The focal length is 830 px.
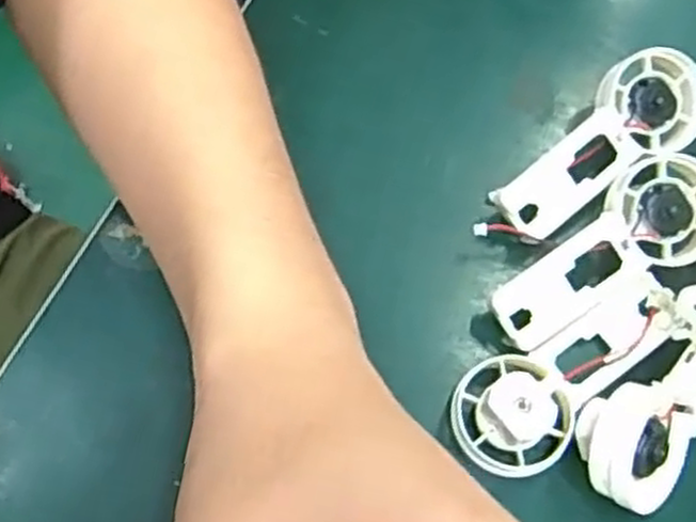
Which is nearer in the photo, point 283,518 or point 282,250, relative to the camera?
point 283,518

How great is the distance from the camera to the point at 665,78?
12.58 inches

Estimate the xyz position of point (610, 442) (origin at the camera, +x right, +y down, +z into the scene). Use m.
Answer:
(0.081, 0.056, 0.261)

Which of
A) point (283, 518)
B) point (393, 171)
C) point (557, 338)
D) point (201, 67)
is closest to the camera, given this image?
point (283, 518)

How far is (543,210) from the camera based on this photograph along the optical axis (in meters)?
0.304

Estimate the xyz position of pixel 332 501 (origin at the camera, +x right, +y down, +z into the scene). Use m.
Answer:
(-0.003, 0.048, 0.166)

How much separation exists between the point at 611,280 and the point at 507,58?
11.7 cm

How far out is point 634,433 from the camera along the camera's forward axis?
10.25 inches

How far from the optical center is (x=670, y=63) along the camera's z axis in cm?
31.8

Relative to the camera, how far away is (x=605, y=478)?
256 mm

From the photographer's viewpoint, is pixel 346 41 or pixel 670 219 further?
pixel 346 41

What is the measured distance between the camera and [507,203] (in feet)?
0.996

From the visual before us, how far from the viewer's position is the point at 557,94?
1.148 feet

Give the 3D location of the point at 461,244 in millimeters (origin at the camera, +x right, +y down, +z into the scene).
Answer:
(43, -6, 318)

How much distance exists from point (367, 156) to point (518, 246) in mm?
71

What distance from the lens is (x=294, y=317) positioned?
20.6 cm

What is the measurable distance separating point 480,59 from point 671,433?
0.567 feet

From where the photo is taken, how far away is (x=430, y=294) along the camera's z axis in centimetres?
31.3

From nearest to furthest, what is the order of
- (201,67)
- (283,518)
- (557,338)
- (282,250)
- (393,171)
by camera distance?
(283,518)
(282,250)
(201,67)
(557,338)
(393,171)

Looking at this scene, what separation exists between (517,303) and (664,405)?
0.184 feet

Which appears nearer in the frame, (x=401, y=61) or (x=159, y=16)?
(x=159, y=16)

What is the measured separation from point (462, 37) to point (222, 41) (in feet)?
0.426

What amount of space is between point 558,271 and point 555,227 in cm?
2.3
